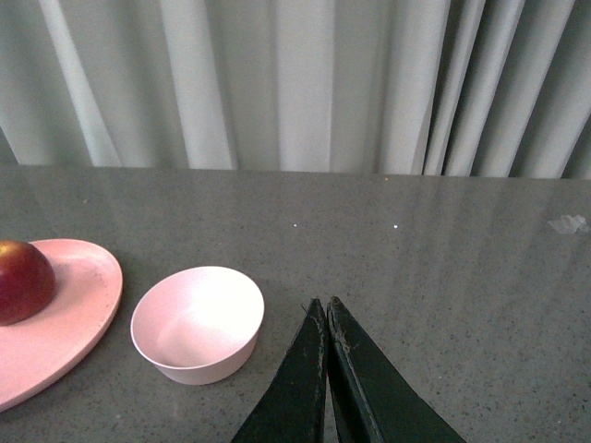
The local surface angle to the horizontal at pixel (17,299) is 85°.
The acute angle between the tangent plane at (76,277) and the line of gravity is 88°.
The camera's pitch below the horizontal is 33°.
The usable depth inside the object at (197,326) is 4 cm.
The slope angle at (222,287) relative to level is 72°.
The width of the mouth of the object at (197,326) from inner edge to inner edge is 12 cm.
